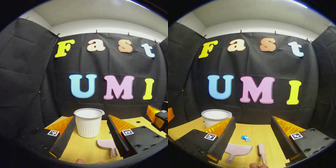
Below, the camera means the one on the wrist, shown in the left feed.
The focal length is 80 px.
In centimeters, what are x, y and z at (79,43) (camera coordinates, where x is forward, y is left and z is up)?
(90.5, 8.1, 64.4)

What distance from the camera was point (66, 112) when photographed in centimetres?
88.9

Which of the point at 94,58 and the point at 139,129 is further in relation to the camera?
the point at 94,58

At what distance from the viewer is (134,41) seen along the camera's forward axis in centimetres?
71.1

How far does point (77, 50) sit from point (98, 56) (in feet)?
0.989

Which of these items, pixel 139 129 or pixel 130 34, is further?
pixel 130 34

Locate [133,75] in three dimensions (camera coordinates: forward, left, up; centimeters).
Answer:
(69.4, -54.5, 10.5)

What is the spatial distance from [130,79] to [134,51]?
43.3cm

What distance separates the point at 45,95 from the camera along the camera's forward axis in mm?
904

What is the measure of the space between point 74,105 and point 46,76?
0.580 meters

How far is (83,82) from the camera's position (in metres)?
0.847

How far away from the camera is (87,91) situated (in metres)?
0.834

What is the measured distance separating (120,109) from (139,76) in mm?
479

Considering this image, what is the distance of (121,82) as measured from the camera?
736 mm

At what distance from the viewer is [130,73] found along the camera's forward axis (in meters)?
0.705

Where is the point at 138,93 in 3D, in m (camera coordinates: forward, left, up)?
(0.669, -0.604, -0.122)

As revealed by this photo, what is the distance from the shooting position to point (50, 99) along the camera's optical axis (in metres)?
0.926

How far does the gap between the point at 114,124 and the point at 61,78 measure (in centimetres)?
89.8

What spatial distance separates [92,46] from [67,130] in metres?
0.994

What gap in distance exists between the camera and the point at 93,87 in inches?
32.37

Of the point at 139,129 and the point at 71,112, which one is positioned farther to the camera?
the point at 71,112
